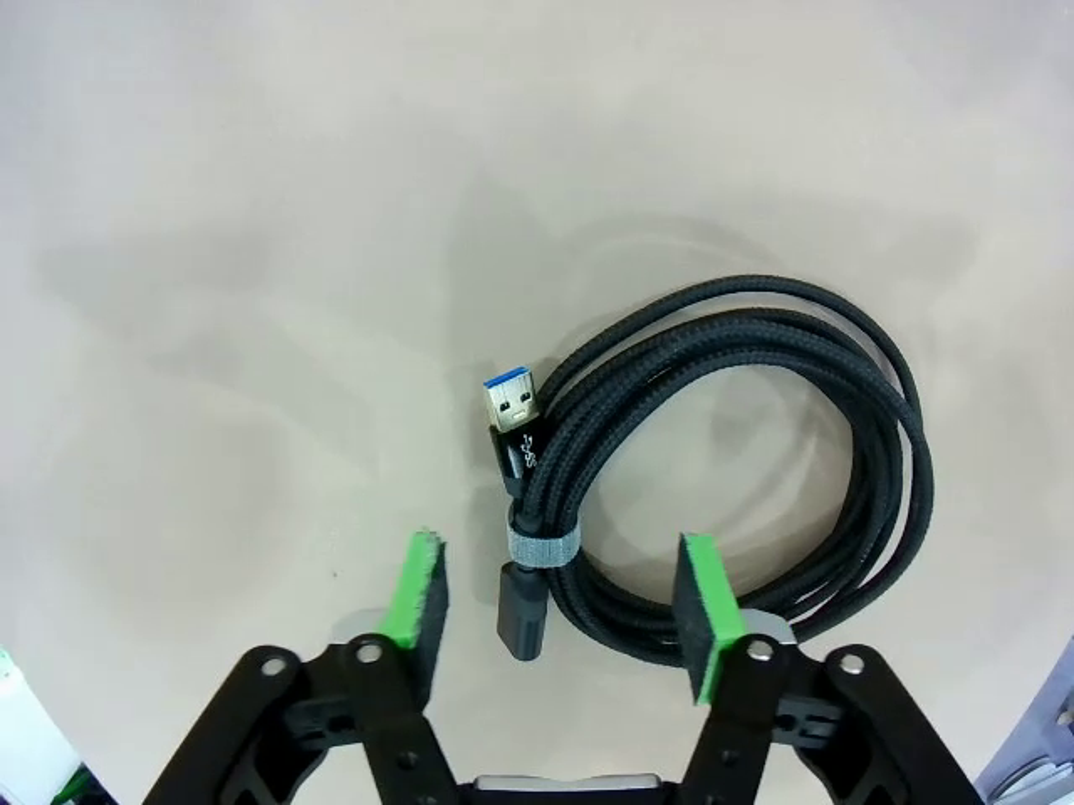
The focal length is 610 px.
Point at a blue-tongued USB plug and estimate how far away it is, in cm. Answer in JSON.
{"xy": [516, 398], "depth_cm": 14.7}
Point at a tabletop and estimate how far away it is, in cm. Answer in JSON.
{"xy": [254, 252], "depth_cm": 14.7}
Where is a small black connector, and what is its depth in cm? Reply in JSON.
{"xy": [517, 609], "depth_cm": 16.9}
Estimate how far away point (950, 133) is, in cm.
13.0
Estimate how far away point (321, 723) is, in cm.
9.0
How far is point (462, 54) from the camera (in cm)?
12.8
